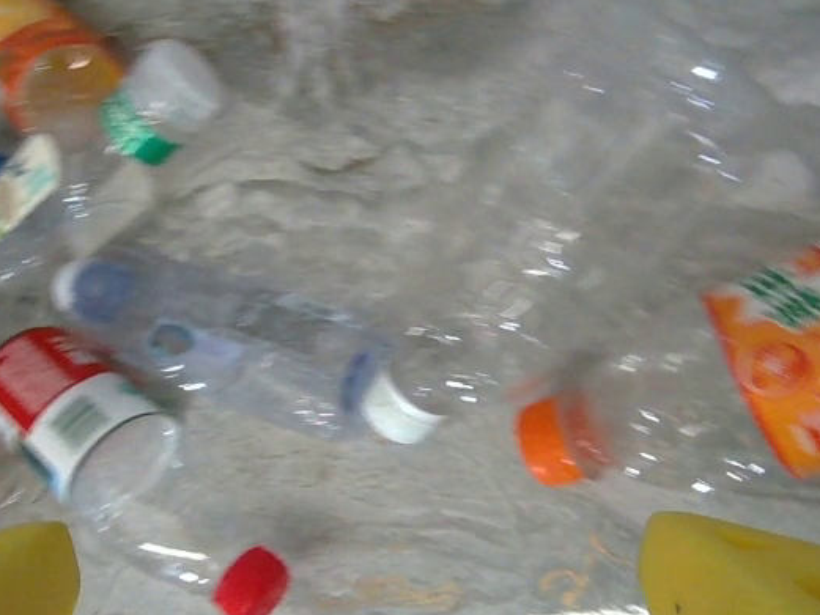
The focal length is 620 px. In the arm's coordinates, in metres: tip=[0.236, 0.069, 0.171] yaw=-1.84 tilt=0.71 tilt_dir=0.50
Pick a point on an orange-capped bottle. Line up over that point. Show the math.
Orange-capped bottle: pixel (727, 394)
Spot straight below the gripper: (553, 433)
Error right in the image ≈ 0.050 m
Error up in the image ≈ 0.015 m
Image right, in the arm's axes = (cos(yaw), sin(yaw)) = (cos(-1.84), sin(-1.84)) = (-0.266, -0.964)
Image up, in the arm's axes = (-sin(yaw), cos(yaw)) = (0.964, -0.266)
Move = error right × image right + error up × image up = 0.050 × (-0.266, -0.964) + 0.015 × (0.964, -0.266) = (0.001, -0.052) m
New position = tip + move = (0.236, 0.069) + (0.001, -0.052) = (0.237, 0.017) m
Length of the move = √(0.001² + (-0.052)²) = 0.052 m
Lined up before moving (within 0.02 m)? 0.052 ≥ 0.02, so no
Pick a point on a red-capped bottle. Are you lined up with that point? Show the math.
Red-capped bottle: pixel (84, 417)
Spot straight below the gripper: (553, 433)
Error right in the image ≈ -0.211 m
Error up in the image ≈ -0.002 m
Image right, in the arm's axes = (cos(yaw), sin(yaw)) = (cos(-1.84), sin(-1.84)) = (-0.266, -0.964)
Image up, in the arm's axes = (-sin(yaw), cos(yaw)) = (0.964, -0.266)
Move = error right × image right + error up × image up = -0.211 × (-0.266, -0.964) + (-0.002) × (0.964, -0.266) = (0.054, 0.204) m
New position = tip + move = (0.236, 0.069) + (0.054, 0.204) = (0.290, 0.273) m
Length of the move = √(0.054² + 0.204²) = 0.211 m
Lined up (within 0.02 m)? 0.211 ≥ 0.02, so no
